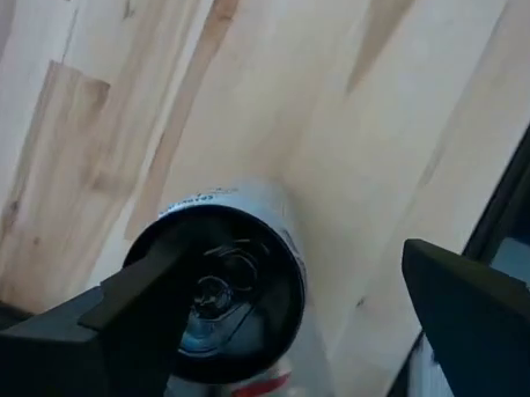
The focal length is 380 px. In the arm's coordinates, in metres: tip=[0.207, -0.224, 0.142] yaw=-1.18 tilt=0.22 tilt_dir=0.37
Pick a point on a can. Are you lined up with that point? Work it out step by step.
Can: pixel (247, 315)
Where the gripper would land: (285, 190)
Offset right in the image ≈ -0.018 m
Offset up in the image ≈ -0.020 m
Image right, in the arm's axes = (cos(yaw), sin(yaw)) = (cos(-1.18), sin(-1.18)) = (0.381, -0.925)
Image up, in the arm's axes = (-sin(yaw), cos(yaw)) = (0.925, 0.381)
Move = offset right × image right + offset up × image up = -0.018 × (0.381, -0.925) + (-0.020) × (0.925, 0.381) = (-0.025, 0.009) m
Goal = tip + move = (0.207, -0.224) + (-0.025, 0.009) = (0.182, -0.215) m
Length of the move = √((-0.025)² + 0.009²) = 0.027 m
Lined up (within 0.02 m)? 0.027 ≥ 0.02, so no
